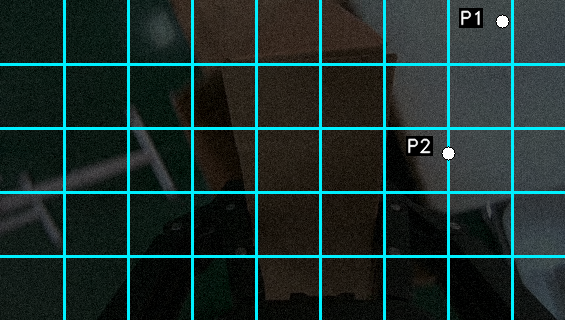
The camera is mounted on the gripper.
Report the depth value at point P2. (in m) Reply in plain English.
Point P2 sits 0.509 m from the camera.
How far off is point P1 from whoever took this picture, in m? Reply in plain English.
The range from the camera to point P1 is 0.427 m.
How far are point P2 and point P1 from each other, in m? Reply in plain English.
A straight line from point P2 to point P1 would be 0.214 m long.
